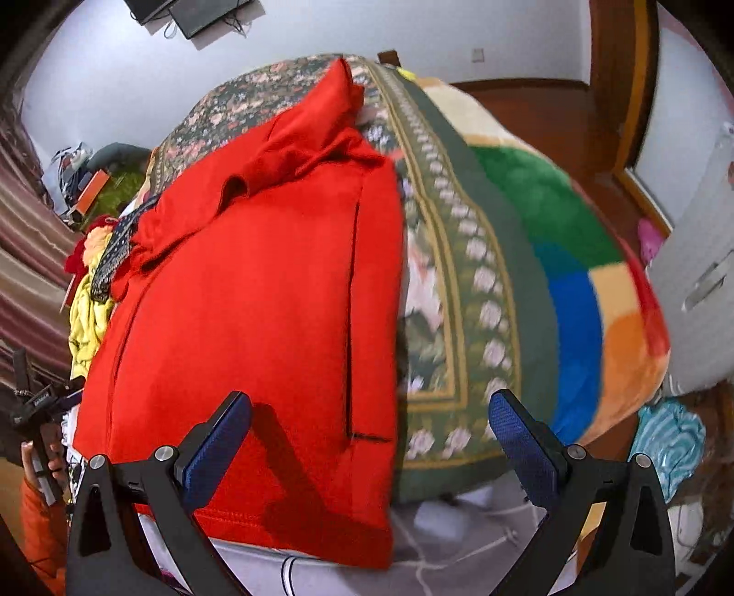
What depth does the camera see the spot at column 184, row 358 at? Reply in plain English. Somewhere near 12.6 centimeters.
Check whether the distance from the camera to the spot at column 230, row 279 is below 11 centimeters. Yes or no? no
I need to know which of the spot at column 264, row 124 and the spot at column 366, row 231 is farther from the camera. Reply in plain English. I'd go with the spot at column 264, row 124.
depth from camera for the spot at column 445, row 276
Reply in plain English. It's roughly 14.1 centimeters from the lens.
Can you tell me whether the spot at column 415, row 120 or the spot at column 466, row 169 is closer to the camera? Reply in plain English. The spot at column 466, row 169, by the look of it.
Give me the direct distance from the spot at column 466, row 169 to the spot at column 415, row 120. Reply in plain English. That's roughly 11.5 centimeters.
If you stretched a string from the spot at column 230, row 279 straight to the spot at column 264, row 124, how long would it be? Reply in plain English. Somewhere around 28.2 centimeters.
